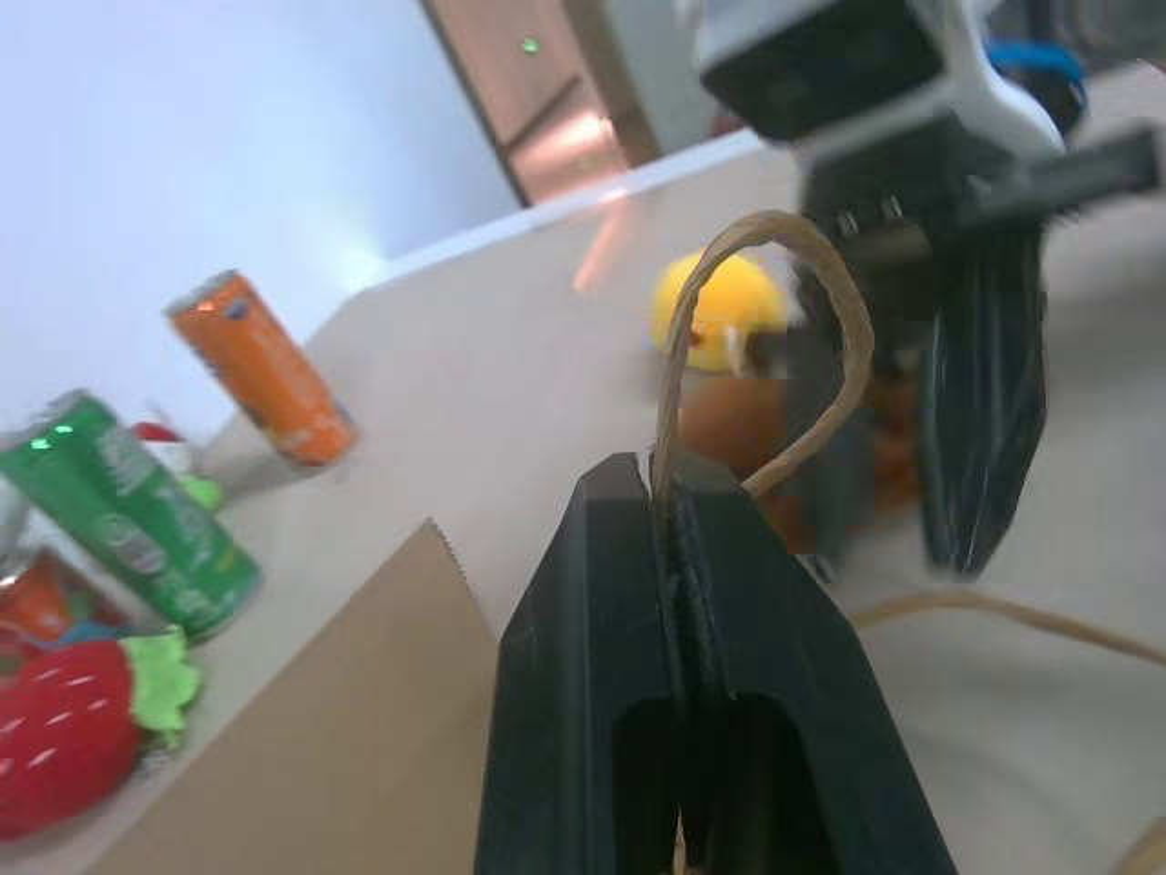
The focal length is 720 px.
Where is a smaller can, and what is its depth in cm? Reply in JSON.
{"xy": [225, 319], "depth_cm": 45.4}
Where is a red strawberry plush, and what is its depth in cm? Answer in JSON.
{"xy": [82, 706], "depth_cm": 31.5}
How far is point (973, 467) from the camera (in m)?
0.139
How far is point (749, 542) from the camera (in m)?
0.071
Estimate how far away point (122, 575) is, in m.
0.366
